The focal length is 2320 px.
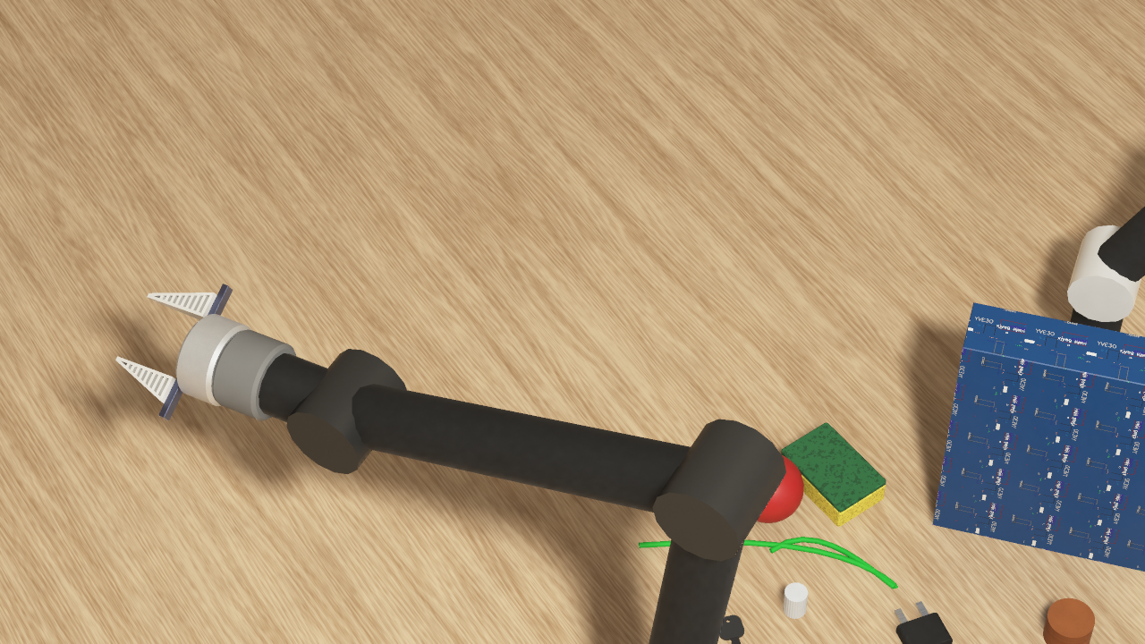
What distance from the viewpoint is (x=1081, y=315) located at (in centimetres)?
228.9

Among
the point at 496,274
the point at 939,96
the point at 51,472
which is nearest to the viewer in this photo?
the point at 51,472

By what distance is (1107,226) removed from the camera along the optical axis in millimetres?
2263

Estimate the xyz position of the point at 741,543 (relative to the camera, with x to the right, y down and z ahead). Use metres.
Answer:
(0.121, 0.159, 1.661)

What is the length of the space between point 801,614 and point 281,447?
1.815ft

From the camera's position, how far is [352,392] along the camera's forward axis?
6.159 ft

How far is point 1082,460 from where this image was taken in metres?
2.132

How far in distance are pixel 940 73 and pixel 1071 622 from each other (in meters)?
0.773

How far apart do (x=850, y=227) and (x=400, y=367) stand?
51.8 cm

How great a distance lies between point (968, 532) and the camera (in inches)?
89.09

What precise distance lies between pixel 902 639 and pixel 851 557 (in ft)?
0.345

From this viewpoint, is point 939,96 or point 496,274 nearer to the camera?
point 496,274

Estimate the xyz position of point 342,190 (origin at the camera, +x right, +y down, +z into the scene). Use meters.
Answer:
(-0.256, -0.147, 2.581)

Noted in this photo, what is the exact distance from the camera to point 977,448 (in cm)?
216.3

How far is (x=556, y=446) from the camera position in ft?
5.742

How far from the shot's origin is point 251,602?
222.8 centimetres

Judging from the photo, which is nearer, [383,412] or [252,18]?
[383,412]
